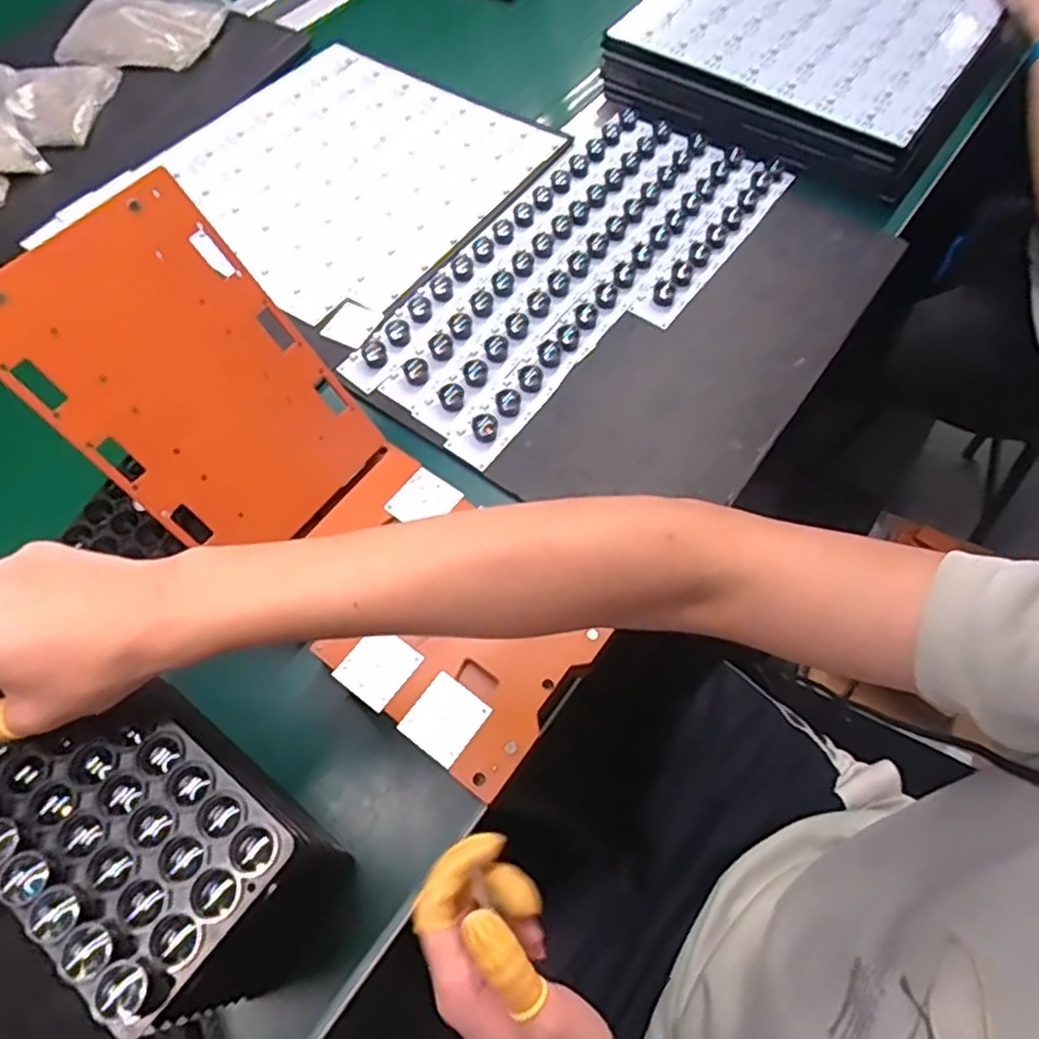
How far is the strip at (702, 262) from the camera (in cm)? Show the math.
Endpoints: (777, 160), (643, 319)
Physical size ≈ 21.4 cm
Apparent size = √((777 − 643)² + (319 − 160)²) = 208 px
Focal length ≈ 700 px
Depth = focal length × physical size / apparent size = 700 × 21.4 / 208 = 72.0 cm
